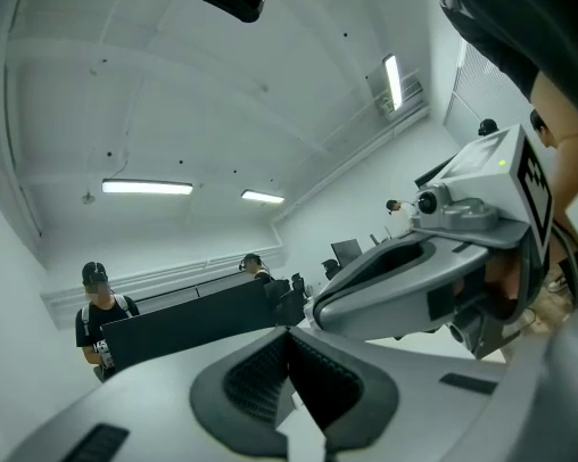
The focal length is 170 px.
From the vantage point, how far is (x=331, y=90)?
261.5cm

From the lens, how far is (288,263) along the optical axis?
471.8cm

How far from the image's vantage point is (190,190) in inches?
97.45

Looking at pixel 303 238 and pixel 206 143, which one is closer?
pixel 206 143

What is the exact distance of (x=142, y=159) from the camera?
2101 mm

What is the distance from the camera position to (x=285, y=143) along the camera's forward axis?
3367 millimetres

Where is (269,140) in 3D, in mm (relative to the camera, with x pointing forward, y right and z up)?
(3120, -372, 1759)

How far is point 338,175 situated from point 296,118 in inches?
66.54

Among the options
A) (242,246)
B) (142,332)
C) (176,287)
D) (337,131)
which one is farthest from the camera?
(242,246)

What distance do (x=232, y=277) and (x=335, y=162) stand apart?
3.805m

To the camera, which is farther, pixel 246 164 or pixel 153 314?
pixel 246 164

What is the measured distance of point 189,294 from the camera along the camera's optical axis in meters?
3.221

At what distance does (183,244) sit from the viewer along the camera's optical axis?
129.64 inches

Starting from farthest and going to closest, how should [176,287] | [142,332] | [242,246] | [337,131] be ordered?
[242,246], [337,131], [176,287], [142,332]

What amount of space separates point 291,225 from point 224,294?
418.4cm

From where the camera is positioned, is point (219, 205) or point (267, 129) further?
point (219, 205)

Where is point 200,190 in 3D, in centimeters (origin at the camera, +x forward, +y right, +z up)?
(329.9, -183.0, 86.6)

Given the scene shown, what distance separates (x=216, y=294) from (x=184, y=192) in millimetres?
2465

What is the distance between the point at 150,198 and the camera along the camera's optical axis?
2.737 meters

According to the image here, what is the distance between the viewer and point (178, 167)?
102.74 inches

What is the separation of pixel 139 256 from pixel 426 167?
5.898m

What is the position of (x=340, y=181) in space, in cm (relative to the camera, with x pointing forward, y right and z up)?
(400.5, 124.7, 120.0)

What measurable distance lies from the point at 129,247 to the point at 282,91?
3865 mm
